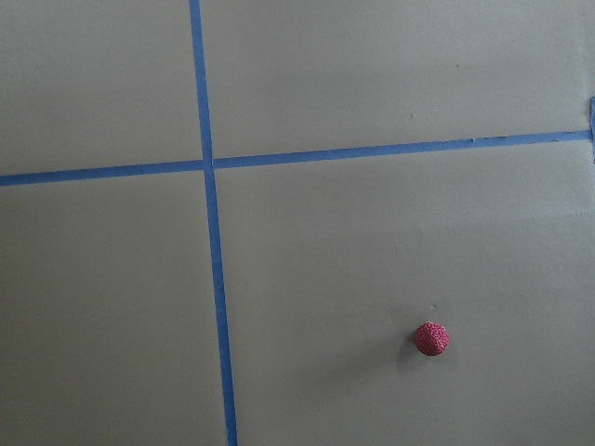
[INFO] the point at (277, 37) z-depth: 42.5 cm
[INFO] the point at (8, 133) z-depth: 39.9 cm
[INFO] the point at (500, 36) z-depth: 44.5 cm
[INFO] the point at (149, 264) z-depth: 40.3 cm
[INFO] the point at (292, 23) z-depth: 42.7 cm
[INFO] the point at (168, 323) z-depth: 40.1 cm
